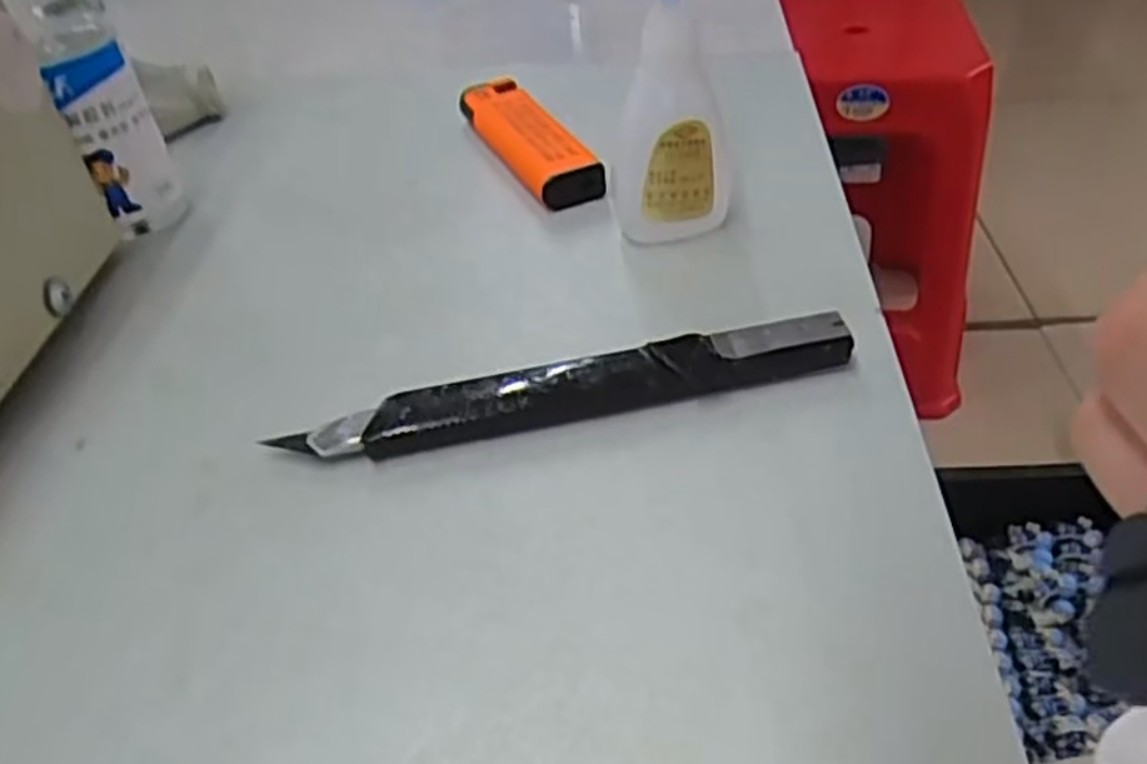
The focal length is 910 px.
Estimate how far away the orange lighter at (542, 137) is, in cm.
31.7
